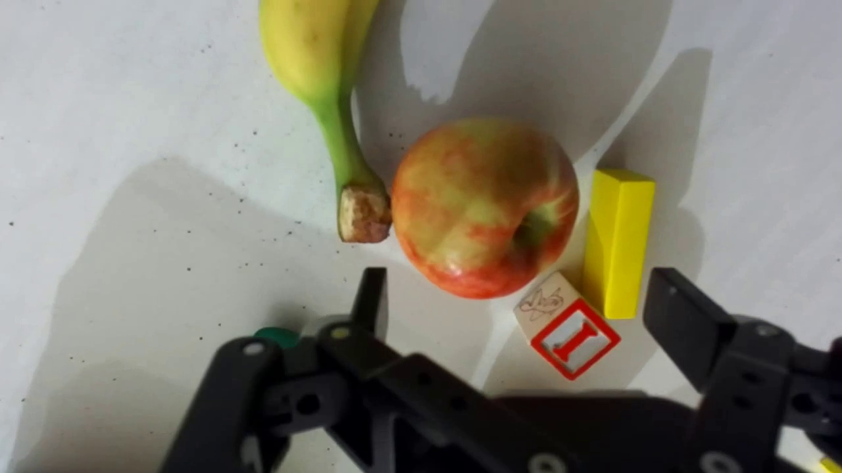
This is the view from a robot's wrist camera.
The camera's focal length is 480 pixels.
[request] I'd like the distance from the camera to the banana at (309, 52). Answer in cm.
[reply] It's 16.6 centimetres away.
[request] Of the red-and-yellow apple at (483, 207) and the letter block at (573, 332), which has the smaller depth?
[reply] The red-and-yellow apple.
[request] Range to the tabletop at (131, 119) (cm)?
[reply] It's about 19.8 centimetres away.
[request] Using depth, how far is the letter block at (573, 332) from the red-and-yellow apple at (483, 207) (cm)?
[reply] Roughly 8.9 centimetres in a straight line.
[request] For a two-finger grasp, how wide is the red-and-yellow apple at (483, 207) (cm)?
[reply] About 6.7 centimetres across.
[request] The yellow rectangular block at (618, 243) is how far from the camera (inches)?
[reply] Around 7.9 inches.
